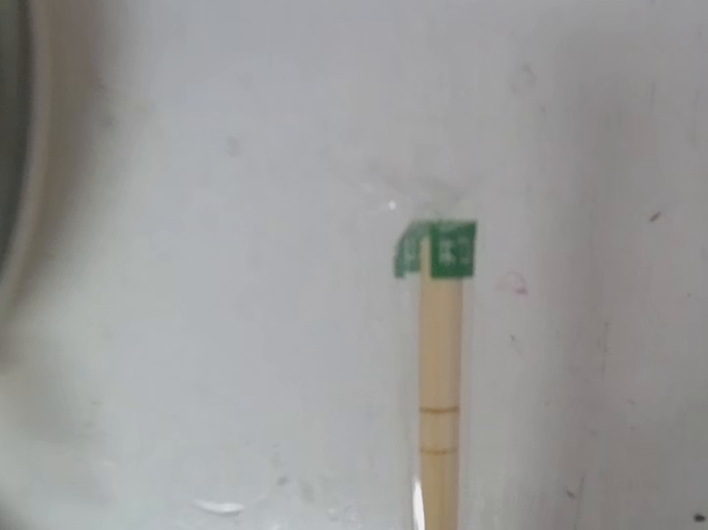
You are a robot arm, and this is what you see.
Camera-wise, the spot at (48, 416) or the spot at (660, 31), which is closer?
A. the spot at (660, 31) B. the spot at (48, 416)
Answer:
A
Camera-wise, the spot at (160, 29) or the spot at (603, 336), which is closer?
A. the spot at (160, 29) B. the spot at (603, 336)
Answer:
B
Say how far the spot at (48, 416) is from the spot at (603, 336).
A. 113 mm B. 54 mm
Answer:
A
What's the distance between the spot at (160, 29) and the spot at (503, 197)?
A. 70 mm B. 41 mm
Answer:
A
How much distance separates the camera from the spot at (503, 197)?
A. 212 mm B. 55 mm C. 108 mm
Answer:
C
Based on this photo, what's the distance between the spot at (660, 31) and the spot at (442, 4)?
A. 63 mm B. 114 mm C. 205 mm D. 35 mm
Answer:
D
